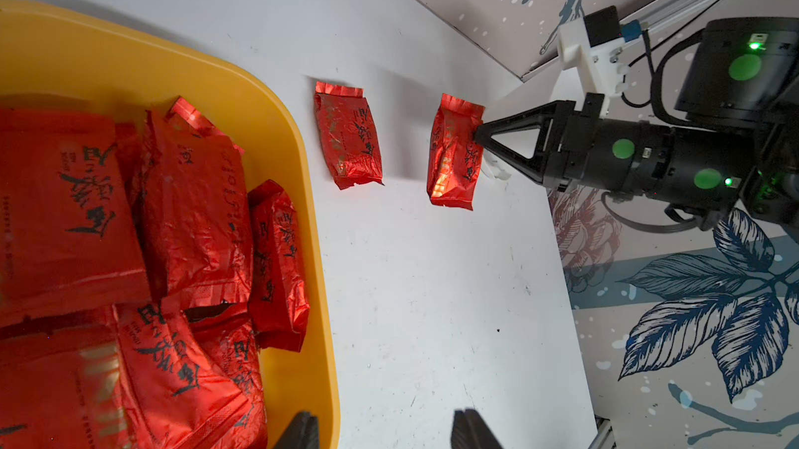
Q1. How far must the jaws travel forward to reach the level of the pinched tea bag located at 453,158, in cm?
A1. That'd be 26.4 cm.

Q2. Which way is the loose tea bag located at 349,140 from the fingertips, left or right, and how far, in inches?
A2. 1.5 in to the left to line up with the loose tea bag located at 349,140.

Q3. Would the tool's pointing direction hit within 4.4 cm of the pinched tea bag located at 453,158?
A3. no

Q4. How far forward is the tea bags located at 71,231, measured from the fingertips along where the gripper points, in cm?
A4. About 6.4 cm, forward only.

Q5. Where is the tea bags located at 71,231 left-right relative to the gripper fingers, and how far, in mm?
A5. That's 134 mm to the left.

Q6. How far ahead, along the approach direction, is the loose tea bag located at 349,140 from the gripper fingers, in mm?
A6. Approximately 256 mm.

